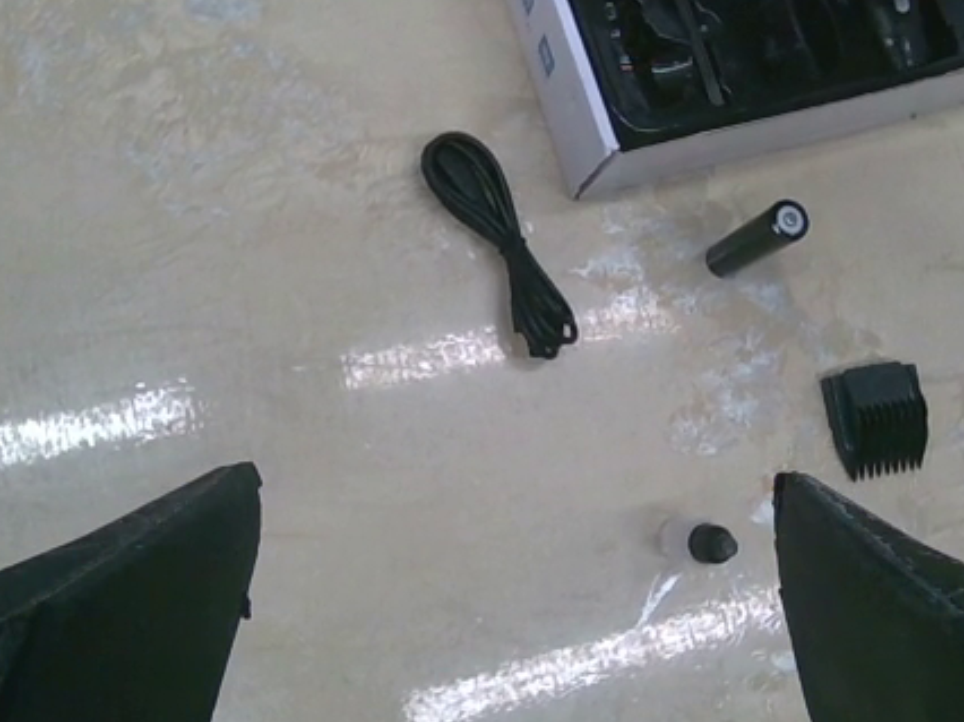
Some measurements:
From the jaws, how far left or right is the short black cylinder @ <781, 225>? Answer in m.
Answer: 0.100 right
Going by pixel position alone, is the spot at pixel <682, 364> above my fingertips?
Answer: yes
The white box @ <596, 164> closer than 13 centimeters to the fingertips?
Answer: no
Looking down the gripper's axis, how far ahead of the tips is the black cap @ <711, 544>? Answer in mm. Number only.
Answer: 95
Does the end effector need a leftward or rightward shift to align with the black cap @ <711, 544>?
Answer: right
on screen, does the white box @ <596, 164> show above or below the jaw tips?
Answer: above
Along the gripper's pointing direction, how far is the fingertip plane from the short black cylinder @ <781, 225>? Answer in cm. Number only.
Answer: 19.6
